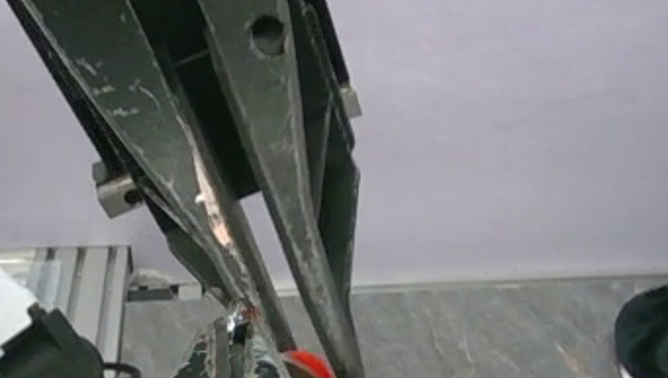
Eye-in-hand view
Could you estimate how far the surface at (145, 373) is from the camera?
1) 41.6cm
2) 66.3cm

2) 66.3cm

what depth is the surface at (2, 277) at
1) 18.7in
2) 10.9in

1) 18.7in

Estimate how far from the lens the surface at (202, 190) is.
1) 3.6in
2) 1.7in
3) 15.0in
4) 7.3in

4) 7.3in

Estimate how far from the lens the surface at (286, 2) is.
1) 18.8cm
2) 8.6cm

1) 18.8cm

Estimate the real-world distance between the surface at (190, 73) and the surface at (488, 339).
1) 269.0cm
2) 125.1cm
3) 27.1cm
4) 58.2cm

4) 58.2cm

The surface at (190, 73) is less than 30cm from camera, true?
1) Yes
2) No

1) Yes

